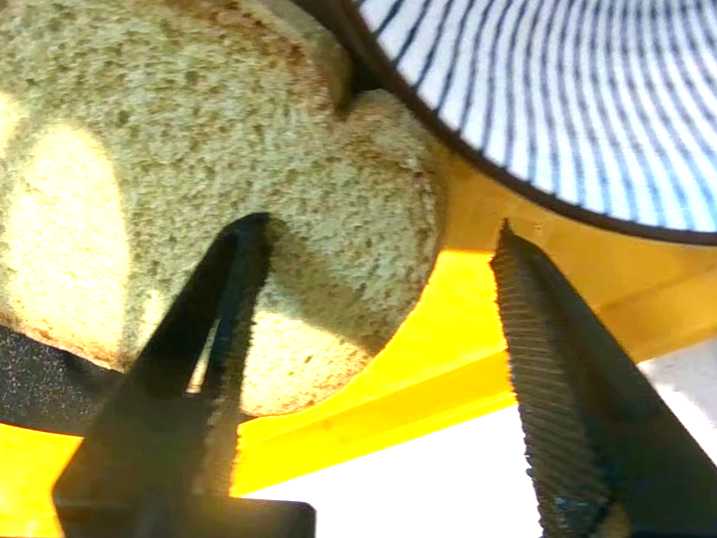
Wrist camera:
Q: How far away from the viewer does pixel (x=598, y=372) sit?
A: Its depth is about 9 cm.
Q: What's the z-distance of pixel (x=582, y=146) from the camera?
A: Close to 8 cm.
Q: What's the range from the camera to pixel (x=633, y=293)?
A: I'd say 16 cm.
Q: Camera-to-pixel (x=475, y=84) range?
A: 8 cm.
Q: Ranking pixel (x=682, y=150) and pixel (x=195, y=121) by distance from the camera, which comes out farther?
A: Pixel (x=195, y=121) lies farther out.
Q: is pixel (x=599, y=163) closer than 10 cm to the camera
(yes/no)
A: Yes.
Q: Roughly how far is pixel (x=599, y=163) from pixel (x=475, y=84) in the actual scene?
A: Around 2 cm, point to point.
